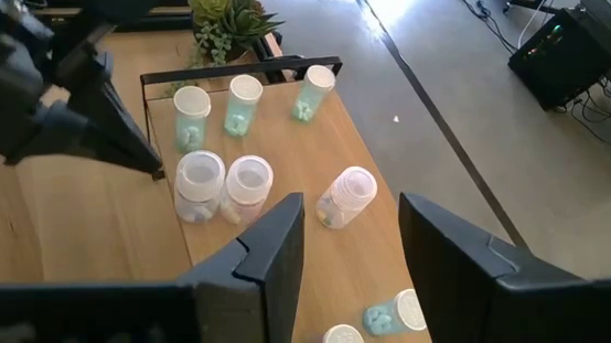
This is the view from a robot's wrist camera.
- Putting the plastic cup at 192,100 into the spot the light blue bottle at 320,79 currently occupies means moving it which way in the image, left or right?
- right
- To bring the light blue bottle at 320,79 into the middle of the view after focusing on the white cap at 200,168, should I tell the operator to pan right or left?
- right
- To carry something from the plastic cup over to the white bottle at 352,192, which direction in the camera image does the arm travel, right or left?
- right
